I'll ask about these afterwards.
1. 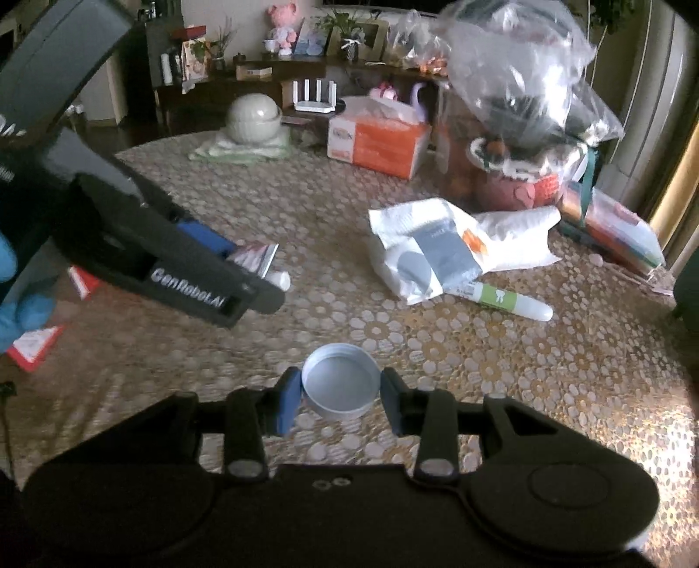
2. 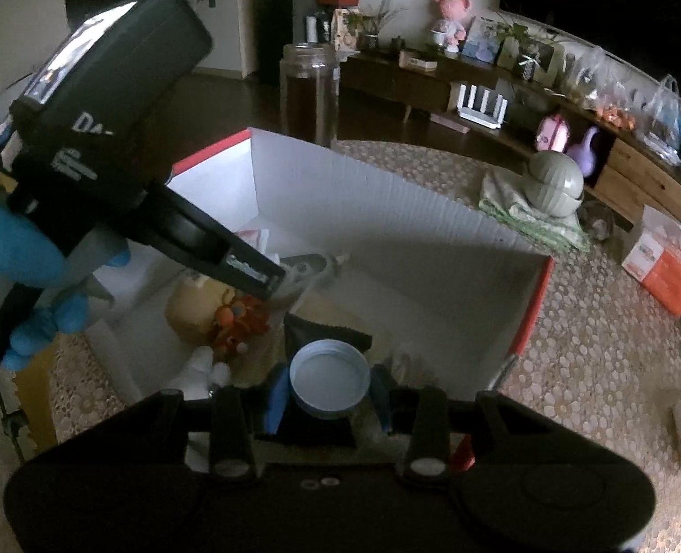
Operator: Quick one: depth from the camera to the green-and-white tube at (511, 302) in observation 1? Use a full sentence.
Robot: The distance from the camera to the green-and-white tube at (511, 302) in observation 1 is 26.7 cm.
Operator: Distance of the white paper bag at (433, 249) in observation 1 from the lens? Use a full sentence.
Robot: The distance from the camera to the white paper bag at (433, 249) in observation 1 is 26.3 cm.
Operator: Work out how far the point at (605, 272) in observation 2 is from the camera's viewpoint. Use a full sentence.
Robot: From the look of it, the point at (605, 272) in observation 2 is 33.7 cm from the camera.
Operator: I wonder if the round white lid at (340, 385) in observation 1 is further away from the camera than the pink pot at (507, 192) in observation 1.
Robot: No.
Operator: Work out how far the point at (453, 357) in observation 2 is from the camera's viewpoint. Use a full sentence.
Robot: From the lens, the point at (453, 357) in observation 2 is about 25.0 cm away.
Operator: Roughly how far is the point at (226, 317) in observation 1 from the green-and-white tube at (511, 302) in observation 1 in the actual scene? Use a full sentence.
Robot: The estimated distance from the green-and-white tube at (511, 302) in observation 1 to the point at (226, 317) in observation 1 is 24.6 cm.
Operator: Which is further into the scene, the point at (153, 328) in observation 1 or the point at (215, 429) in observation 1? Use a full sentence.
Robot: Between the point at (153, 328) in observation 1 and the point at (215, 429) in observation 1, the greater distance from the camera belongs to the point at (153, 328) in observation 1.
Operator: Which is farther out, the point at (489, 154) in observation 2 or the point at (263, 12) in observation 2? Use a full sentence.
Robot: Ranking the point at (489, 154) in observation 2 and the point at (263, 12) in observation 2 by depth, the farther comes out as the point at (263, 12) in observation 2.
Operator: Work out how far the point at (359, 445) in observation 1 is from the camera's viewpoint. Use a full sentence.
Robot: The z-distance from the camera to the point at (359, 445) in observation 1 is 19.6 cm.
